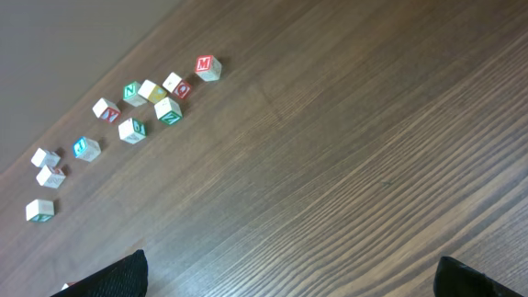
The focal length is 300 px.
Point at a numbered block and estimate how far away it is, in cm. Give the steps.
Position in the image: (208, 66)
Edge pixels: (195, 65), (220, 70)
Apparent size = √((220 − 195)² + (70 − 65)²) = 25 px
True size ≈ 4.2 cm
Distance from the camera = focal length × true size ÷ apparent size = 300 × 4.2 ÷ 25 = 50.4 cm
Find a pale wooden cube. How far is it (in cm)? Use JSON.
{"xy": [39, 208], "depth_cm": 54.3}
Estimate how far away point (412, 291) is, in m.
0.328
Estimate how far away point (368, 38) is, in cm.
44.0
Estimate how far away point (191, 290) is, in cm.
41.7
